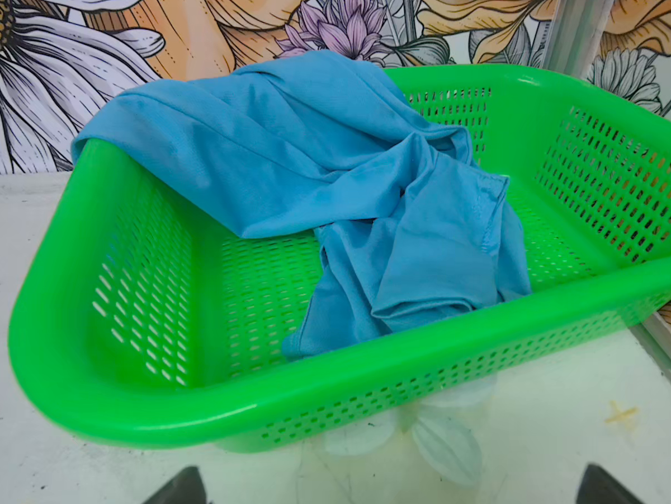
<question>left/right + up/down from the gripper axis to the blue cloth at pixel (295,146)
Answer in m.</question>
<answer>left: 0.076m / up: 0.034m</answer>
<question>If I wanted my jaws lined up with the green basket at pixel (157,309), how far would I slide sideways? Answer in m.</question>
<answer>left: 0.120m</answer>
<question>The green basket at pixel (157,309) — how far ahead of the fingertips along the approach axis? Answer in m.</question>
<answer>0.107m</answer>
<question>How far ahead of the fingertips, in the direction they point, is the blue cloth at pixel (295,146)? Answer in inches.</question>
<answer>10.2in</answer>
